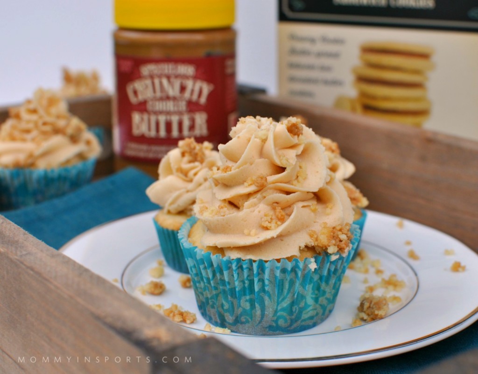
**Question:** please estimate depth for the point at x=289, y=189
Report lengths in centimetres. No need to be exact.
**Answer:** Roughly 38 centimetres.

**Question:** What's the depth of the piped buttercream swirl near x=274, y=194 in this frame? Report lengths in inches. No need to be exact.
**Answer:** Roughly 15 inches.

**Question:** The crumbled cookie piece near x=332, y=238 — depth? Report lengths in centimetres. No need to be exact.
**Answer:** Roughly 38 centimetres.

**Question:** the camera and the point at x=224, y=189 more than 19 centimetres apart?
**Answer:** Yes.

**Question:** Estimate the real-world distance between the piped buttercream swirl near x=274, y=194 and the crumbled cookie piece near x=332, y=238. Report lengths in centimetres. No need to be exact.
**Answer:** Roughly 3 centimetres.

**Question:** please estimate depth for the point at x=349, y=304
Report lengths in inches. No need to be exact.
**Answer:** Roughly 16 inches.

